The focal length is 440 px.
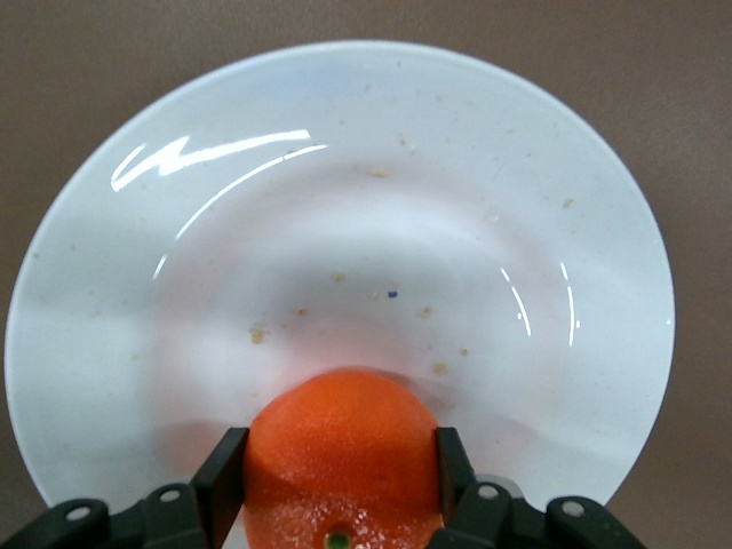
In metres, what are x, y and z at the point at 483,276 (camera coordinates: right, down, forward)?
(0.043, -0.001, 0.167)

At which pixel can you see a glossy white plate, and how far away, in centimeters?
(138, 286), 14.6 centimeters

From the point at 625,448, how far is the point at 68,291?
199 mm

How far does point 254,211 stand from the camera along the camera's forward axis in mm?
147

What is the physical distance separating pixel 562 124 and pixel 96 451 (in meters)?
0.186

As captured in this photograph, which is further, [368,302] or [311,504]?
[368,302]

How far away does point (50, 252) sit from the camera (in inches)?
4.99

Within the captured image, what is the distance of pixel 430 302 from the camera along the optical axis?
172mm

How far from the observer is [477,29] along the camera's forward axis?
0.150 meters

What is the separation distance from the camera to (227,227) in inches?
5.81

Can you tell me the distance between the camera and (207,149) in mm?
132

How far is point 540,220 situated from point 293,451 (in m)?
0.110

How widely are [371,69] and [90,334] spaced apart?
121 millimetres

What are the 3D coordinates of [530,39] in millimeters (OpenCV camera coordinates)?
(56, -84, 153)

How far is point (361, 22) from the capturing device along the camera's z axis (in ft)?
0.475

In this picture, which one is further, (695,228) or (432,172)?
(695,228)

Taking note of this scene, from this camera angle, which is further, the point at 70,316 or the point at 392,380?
the point at 392,380

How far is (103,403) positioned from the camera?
15.1 centimetres
